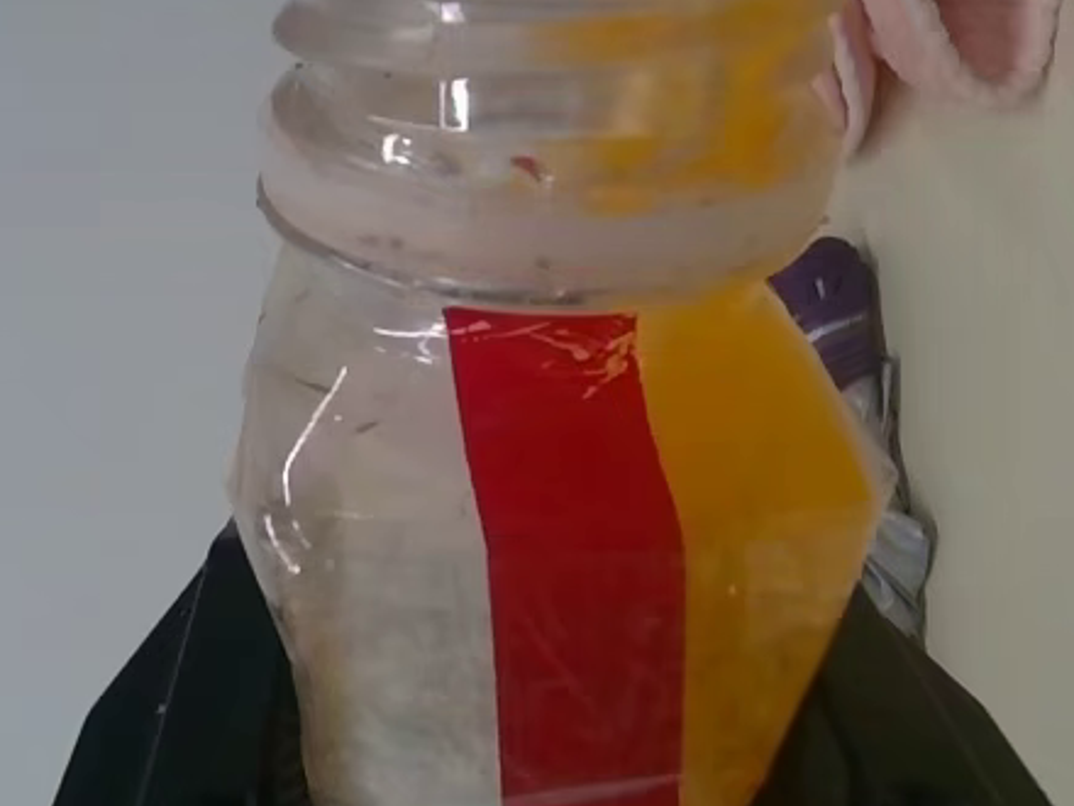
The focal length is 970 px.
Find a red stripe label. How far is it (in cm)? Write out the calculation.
Pixel: (616, 704)
Edges: (496, 662), (681, 646)
Span in pixels = sqrt((681 - 496)^2 + (662 - 646)^2) = 186 px
Real span ≈ 1.1 cm
Depth = focal length * real span / span in pixels = 970 * 1.1 / 186 = 5.7 cm
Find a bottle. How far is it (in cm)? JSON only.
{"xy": [567, 616], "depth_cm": 5.8}
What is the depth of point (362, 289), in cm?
6.5
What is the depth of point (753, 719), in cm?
6.2
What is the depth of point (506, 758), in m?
0.064
